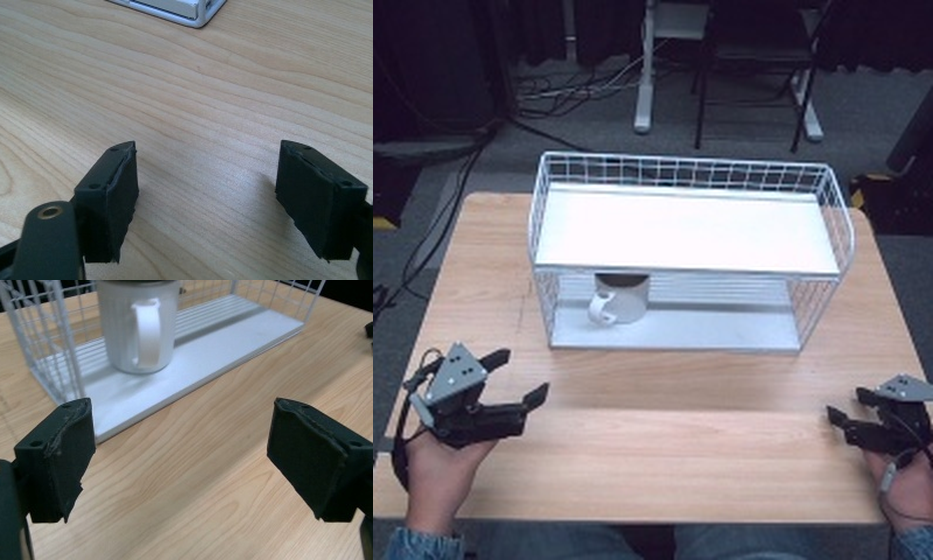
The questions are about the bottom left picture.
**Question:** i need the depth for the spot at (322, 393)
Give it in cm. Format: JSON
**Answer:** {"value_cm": 33.3}

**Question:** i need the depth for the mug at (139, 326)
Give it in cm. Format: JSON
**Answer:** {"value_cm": 21.3}

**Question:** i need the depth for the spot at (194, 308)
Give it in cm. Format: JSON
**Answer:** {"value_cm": 44.2}

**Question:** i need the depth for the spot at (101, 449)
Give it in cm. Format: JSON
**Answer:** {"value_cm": 23.3}

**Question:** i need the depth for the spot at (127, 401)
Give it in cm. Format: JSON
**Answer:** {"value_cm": 26.4}

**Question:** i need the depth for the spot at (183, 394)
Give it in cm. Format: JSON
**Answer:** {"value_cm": 29.4}

